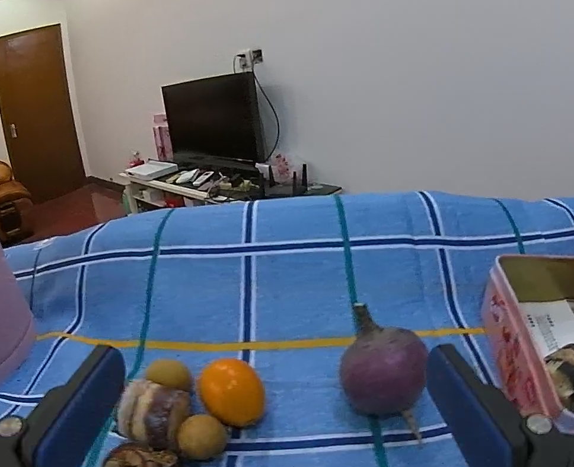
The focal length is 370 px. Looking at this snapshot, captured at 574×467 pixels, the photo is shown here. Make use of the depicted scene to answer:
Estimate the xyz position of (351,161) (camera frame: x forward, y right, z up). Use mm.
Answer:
(1522, 279, 308)

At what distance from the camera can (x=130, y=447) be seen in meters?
0.146

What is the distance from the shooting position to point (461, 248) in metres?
0.275

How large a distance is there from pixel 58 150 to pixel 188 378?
14.564ft

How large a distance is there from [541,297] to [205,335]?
269 millimetres

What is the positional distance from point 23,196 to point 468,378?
3.404 m

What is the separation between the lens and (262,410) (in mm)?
182

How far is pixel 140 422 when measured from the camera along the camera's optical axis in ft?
0.507

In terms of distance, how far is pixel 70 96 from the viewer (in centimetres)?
355.7

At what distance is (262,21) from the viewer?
1.538 meters

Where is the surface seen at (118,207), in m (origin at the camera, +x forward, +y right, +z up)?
(3.119, -1.560, 0.251)

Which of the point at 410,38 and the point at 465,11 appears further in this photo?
the point at 410,38

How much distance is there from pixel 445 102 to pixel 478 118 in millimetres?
137

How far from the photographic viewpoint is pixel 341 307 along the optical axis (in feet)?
0.846

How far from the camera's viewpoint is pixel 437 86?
1.155 m

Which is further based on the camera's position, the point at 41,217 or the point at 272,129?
the point at 41,217

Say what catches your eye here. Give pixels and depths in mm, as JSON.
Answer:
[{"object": "pink tin", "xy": [522, 361], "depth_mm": 162}, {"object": "purple round fruit", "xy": [382, 378], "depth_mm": 167}]

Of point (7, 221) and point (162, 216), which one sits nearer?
point (162, 216)
